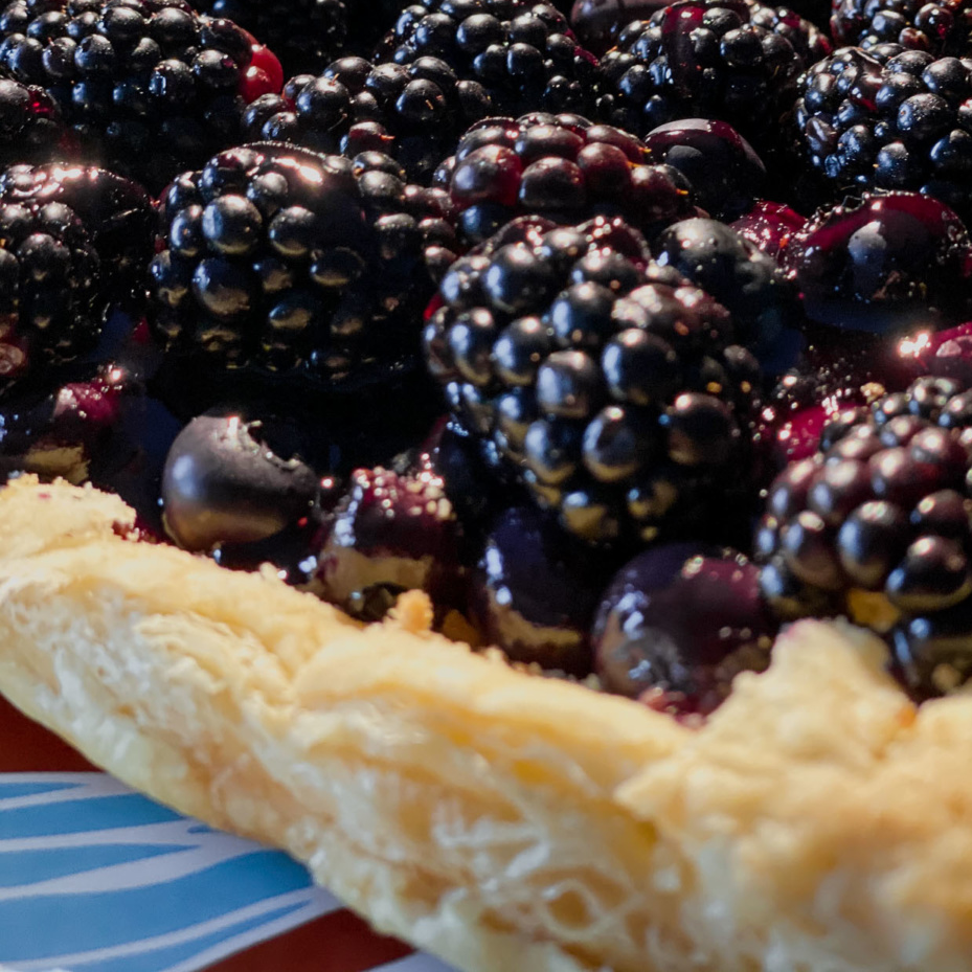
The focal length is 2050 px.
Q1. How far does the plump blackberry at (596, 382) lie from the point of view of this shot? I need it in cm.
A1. 13.0cm

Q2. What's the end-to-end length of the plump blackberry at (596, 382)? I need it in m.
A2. 0.024m

